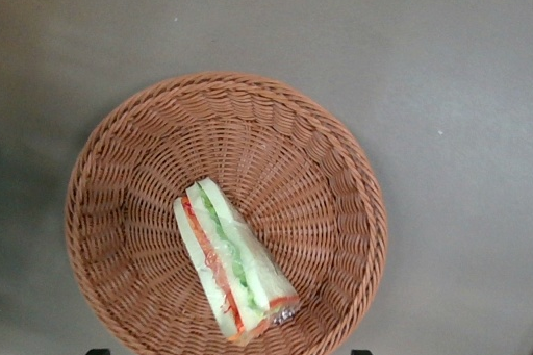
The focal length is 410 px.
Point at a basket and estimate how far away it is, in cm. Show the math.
Location: (345, 169)
Edge pixels: (65, 201), (386, 255)
Apparent span = sqrt((386 - 65)^2 + (255 - 201)^2) = 326 px
True span ≈ 29.4 cm
Depth = focal length * true span / apparent span = 410 * 29.4 / 326 = 37.0 cm
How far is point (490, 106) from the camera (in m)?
0.368
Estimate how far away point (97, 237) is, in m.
0.393
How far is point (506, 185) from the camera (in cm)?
38.4
